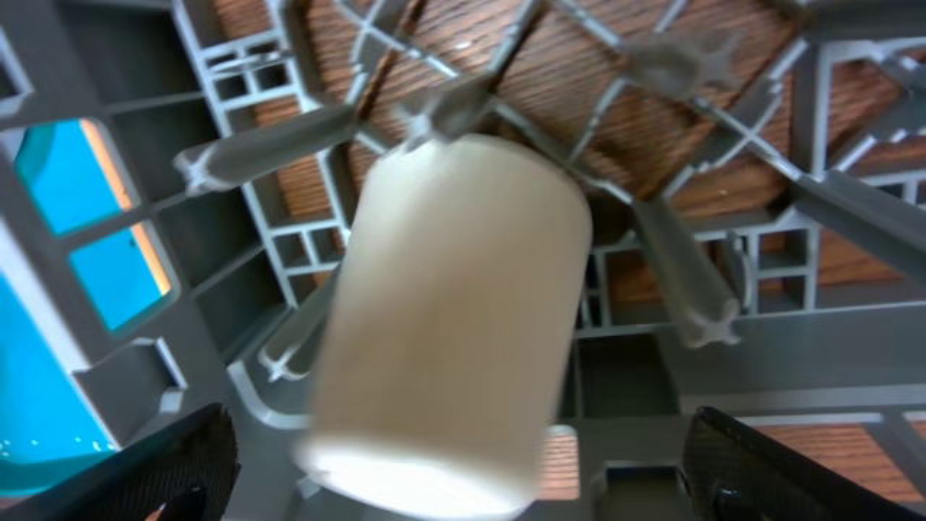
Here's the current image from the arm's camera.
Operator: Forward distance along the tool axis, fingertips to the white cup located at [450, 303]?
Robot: 0.023 meters
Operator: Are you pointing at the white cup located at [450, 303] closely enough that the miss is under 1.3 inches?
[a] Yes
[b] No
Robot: a
